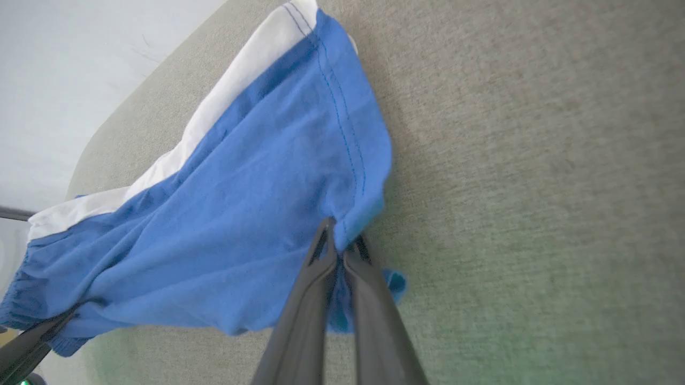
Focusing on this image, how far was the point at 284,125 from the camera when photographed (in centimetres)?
13.1

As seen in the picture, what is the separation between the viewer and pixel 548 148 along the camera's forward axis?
0.293ft

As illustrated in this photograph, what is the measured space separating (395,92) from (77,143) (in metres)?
1.060

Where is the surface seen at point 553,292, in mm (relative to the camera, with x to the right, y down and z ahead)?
(68, 32, 81)

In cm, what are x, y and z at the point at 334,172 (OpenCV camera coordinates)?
(-0.2, -0.8, 11.1)

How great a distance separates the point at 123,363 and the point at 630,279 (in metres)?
0.312

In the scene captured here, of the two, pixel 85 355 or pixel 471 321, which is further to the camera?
pixel 85 355

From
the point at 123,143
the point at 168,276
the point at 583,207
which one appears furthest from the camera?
the point at 123,143

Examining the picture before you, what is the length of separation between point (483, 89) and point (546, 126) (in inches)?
1.07

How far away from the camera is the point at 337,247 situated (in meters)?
0.086

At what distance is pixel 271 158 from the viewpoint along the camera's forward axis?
125mm

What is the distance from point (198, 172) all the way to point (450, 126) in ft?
0.432

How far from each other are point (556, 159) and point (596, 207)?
0.019m

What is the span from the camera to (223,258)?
13.1cm

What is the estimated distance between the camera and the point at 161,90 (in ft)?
0.982

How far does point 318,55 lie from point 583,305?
14.5 cm

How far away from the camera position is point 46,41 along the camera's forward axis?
46.9cm

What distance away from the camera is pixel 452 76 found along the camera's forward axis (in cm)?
11.2

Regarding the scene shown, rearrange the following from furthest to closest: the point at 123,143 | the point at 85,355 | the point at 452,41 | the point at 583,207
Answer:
the point at 123,143 → the point at 85,355 → the point at 452,41 → the point at 583,207

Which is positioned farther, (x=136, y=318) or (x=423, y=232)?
(x=136, y=318)

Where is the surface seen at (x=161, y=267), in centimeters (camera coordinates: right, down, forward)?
(-9.9, 4.3, 14.7)

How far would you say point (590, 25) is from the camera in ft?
0.297

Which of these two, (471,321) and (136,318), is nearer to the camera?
(471,321)
